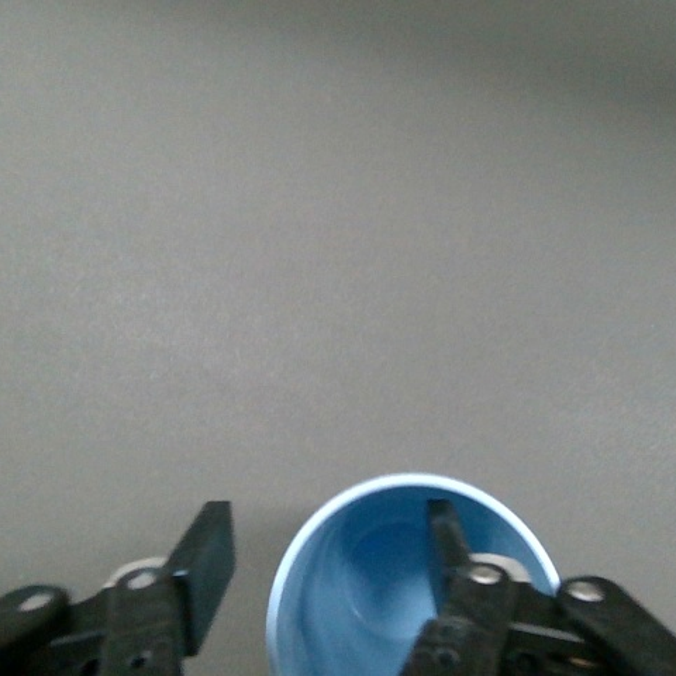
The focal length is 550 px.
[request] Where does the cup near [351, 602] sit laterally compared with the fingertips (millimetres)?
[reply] right: 5 millimetres
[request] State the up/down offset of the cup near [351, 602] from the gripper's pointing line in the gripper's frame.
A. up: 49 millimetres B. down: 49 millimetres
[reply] B.
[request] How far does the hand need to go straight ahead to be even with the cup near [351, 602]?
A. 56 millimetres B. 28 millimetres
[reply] A.
